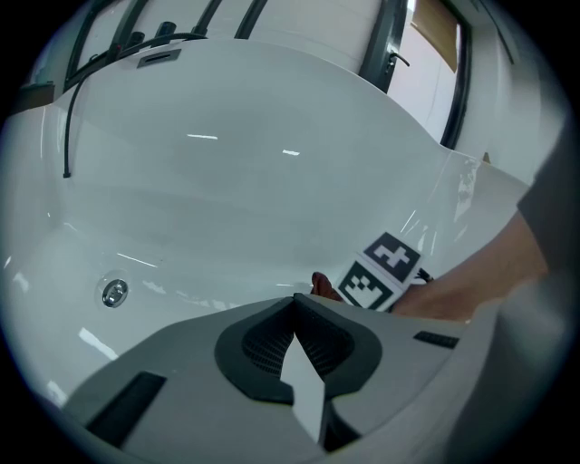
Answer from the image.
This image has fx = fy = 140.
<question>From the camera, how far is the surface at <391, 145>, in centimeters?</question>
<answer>Maybe 22.2 cm.</answer>
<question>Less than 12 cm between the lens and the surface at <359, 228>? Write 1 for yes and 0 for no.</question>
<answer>0</answer>
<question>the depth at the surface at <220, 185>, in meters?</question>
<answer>About 0.205 m.</answer>
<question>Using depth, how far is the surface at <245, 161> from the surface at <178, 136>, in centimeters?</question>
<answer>Close to 12.1 cm.</answer>
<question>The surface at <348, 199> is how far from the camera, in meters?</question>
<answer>About 0.255 m.</answer>
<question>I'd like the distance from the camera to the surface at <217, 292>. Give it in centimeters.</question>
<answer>The depth is 29.1 cm.</answer>
